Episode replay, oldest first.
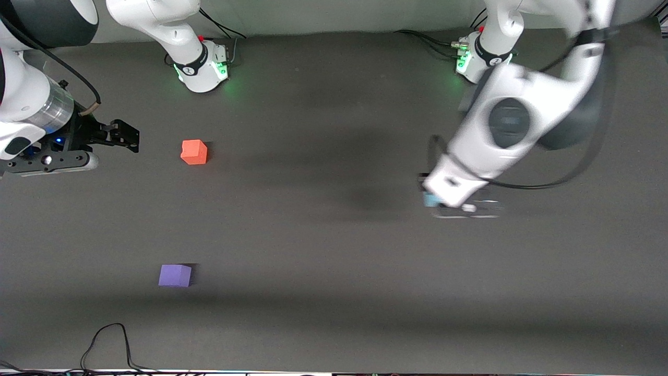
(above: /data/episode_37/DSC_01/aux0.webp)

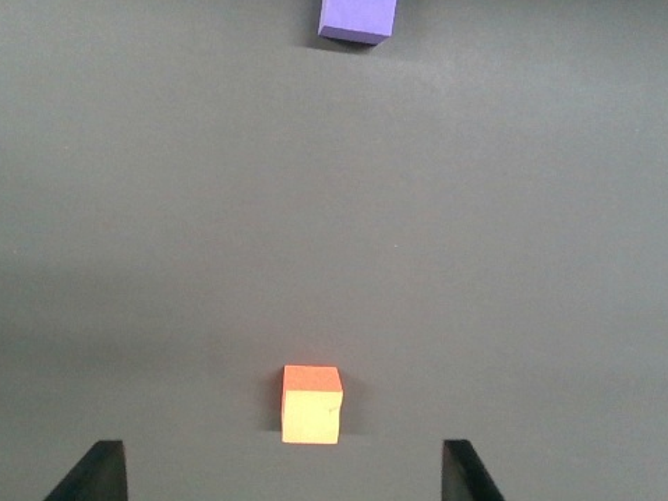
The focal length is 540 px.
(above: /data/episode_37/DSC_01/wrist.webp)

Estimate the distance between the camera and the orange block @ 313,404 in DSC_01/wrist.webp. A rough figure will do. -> 57 centimeters
